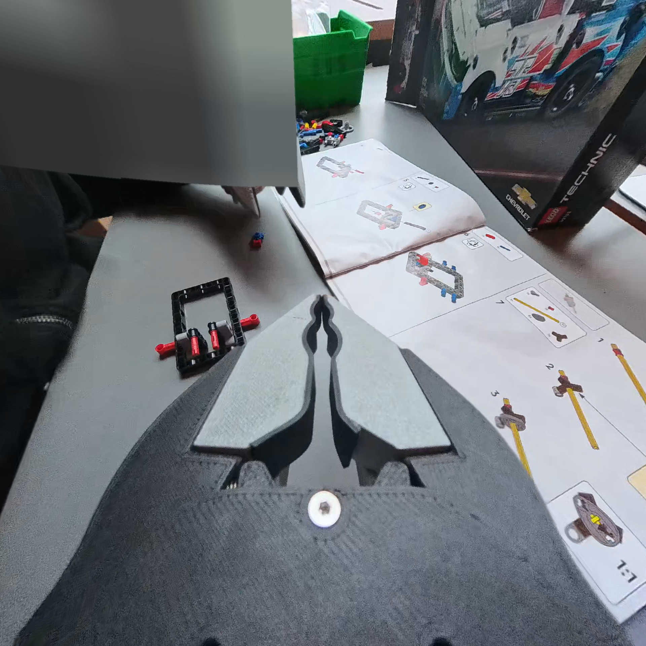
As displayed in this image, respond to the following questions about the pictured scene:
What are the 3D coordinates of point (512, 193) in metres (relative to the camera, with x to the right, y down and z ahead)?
(0.216, -0.148, 0.309)

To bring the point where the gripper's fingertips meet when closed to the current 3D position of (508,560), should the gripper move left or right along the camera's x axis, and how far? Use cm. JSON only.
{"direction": "right", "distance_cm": 3.0}

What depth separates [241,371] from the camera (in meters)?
0.085

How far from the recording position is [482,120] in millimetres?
345

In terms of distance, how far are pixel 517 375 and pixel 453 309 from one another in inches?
2.71

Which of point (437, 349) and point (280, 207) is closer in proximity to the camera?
point (437, 349)

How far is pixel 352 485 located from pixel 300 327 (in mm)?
119

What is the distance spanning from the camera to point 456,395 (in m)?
0.079

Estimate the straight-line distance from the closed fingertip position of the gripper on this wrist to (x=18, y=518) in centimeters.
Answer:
23.1

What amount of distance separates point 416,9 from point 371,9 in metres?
0.425

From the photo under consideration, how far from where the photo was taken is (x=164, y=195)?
1.250 ft

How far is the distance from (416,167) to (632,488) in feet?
1.241

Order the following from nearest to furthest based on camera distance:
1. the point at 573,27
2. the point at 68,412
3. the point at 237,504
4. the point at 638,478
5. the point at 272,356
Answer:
the point at 237,504 < the point at 272,356 < the point at 638,478 < the point at 68,412 < the point at 573,27

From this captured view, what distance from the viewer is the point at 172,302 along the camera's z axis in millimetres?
253

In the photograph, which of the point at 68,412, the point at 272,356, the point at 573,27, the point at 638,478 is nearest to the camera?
the point at 272,356

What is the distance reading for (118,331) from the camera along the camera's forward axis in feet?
0.810

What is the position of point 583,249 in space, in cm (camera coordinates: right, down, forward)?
(26.5, -7.5, 27.6)

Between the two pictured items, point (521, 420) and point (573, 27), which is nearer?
point (521, 420)

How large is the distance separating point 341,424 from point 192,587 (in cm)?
4.2

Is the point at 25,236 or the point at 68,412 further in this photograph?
the point at 25,236

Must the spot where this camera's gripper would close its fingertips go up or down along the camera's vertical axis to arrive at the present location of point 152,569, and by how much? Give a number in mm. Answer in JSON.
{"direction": "down", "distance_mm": 53}

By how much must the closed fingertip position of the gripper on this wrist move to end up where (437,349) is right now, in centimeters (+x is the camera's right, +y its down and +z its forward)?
(9.1, 3.5, 6.2)

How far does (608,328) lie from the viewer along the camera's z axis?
8.52 inches

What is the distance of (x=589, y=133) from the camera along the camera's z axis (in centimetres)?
22.2

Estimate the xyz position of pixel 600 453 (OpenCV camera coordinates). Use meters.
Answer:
(0.171, 0.081, 0.167)

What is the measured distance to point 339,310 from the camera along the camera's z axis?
118 mm

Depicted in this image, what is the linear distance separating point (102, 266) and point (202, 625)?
0.362m
